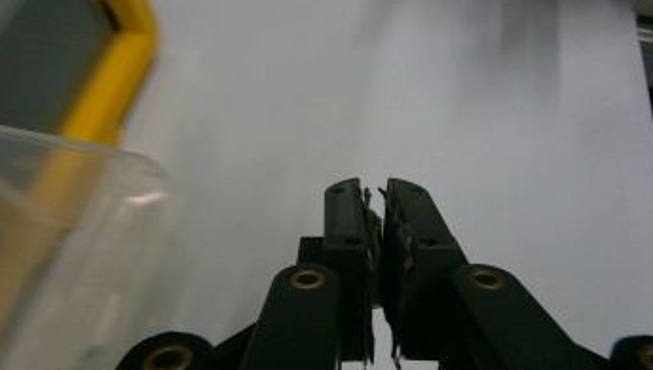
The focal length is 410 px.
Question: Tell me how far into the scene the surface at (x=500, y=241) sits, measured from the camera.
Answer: 21.2 cm

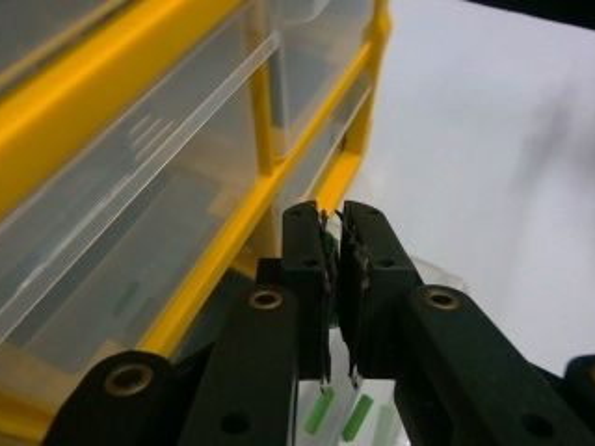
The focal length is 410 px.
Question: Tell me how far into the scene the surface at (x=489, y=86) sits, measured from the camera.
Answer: 40.9 cm

